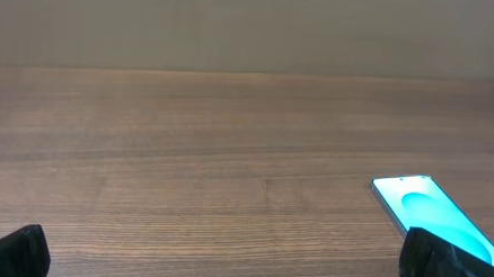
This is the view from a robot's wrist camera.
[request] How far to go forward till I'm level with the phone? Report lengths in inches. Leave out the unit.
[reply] 8.2
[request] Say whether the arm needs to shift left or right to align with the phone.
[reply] right
